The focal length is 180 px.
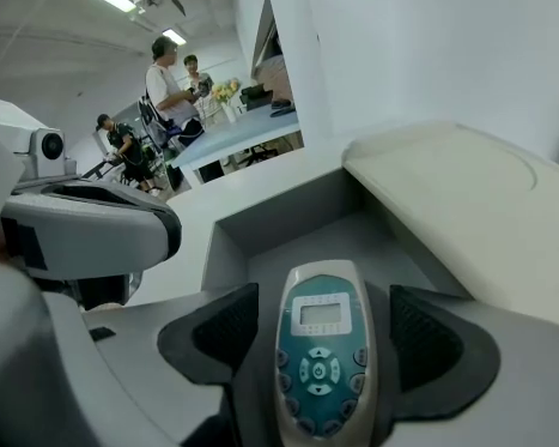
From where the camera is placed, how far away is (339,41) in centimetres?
23.8

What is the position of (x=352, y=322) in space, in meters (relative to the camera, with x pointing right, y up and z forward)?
(0.030, -0.045, 0.072)

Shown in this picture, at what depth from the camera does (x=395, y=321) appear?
71 millimetres

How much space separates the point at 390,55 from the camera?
25.0cm

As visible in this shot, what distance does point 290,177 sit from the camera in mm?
287

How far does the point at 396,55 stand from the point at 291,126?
1.852ft

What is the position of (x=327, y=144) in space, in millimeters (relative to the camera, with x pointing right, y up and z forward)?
(97, 165, 345)

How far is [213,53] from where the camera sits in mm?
3504

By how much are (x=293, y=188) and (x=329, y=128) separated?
0.319 m

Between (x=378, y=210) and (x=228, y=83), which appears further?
(x=228, y=83)

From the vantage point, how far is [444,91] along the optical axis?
19.4 cm

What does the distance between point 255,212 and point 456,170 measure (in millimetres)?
152

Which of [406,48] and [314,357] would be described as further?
[406,48]

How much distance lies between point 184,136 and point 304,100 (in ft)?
4.295

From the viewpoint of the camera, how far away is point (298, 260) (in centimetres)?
15.7

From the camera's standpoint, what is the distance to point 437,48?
0.506 ft

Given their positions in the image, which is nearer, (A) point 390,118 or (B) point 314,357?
(B) point 314,357

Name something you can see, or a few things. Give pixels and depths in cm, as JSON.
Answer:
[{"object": "open grey container", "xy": [293, 228], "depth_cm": 16.6}, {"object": "remote control", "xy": [320, 361], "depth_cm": 6.7}]
